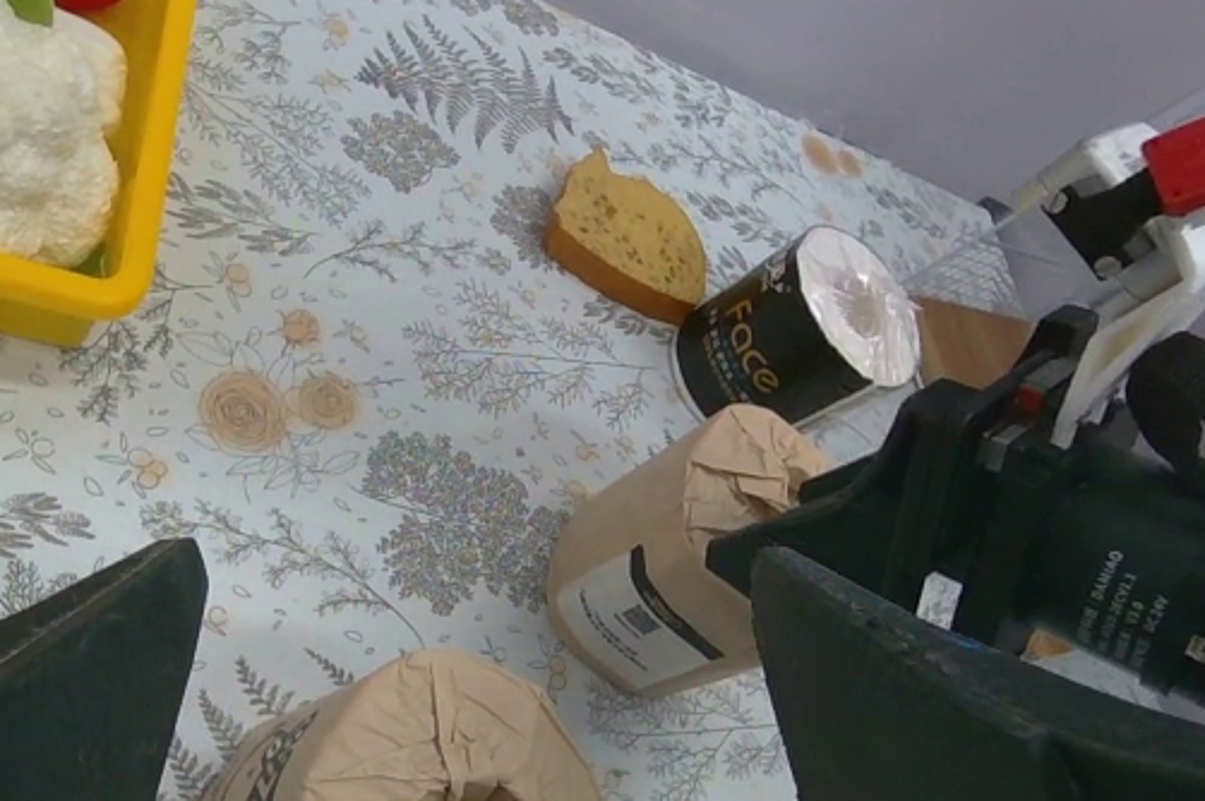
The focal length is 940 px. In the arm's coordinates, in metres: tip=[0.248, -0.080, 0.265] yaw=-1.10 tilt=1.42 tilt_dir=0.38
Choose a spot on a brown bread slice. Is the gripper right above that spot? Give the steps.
Brown bread slice: at (622, 236)
Spot straight below the gripper: (117, 792)
Gap right in the picture ≈ 0.219 m
Gap up in the picture ≈ 0.333 m
Picture right, in the arm's axes = (cos(yaw), sin(yaw)) = (cos(-1.10), sin(-1.10)) = (0.454, -0.891)
Picture up, in the arm's axes = (-sin(yaw), cos(yaw)) = (0.891, 0.454)
Move = gap right × picture right + gap up × picture up = 0.219 × (0.454, -0.891) + 0.333 × (0.891, 0.454) = (0.396, -0.044) m
Goal = tip + move = (0.248, -0.080) + (0.396, -0.044) = (0.644, -0.124) m
Length of the move = √(0.396² + (-0.044)²) = 0.398 m
Lined up (within 0.02 m)? 0.398 ≥ 0.02, so no
